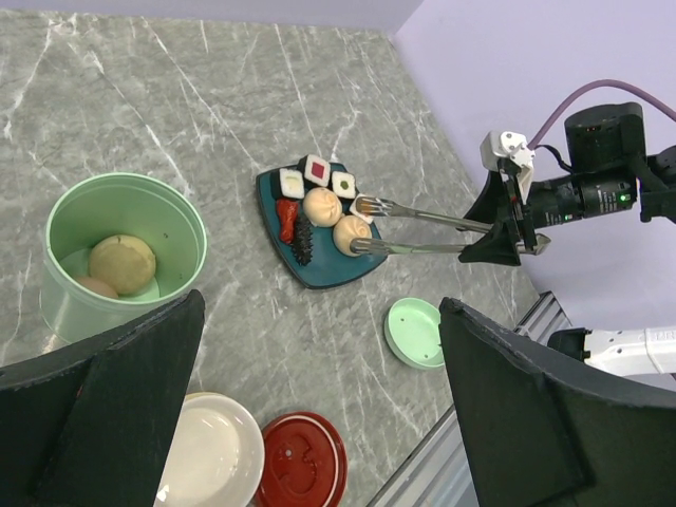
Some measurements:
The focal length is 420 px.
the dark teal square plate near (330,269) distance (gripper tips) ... 16.5 inches
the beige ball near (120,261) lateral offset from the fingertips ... left: 7.7 inches
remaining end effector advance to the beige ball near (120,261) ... 6.0 inches
